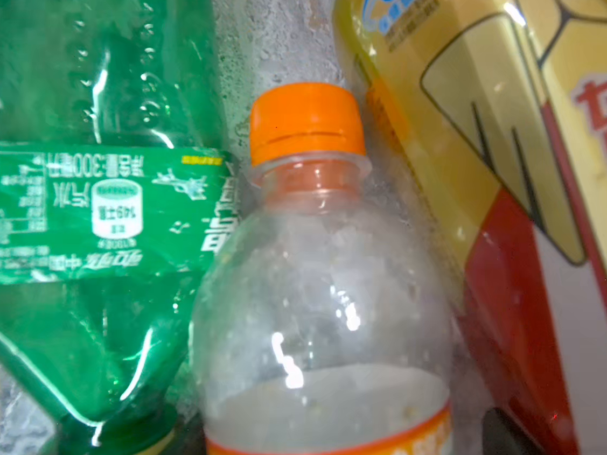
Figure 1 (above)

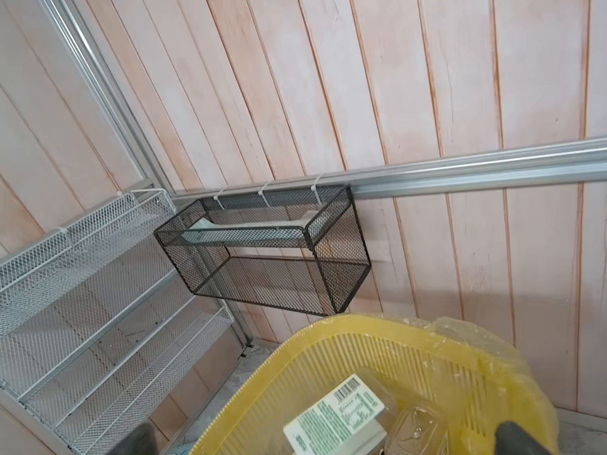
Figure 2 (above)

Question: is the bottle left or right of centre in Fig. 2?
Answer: right

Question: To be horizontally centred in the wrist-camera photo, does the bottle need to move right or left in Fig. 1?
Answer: right

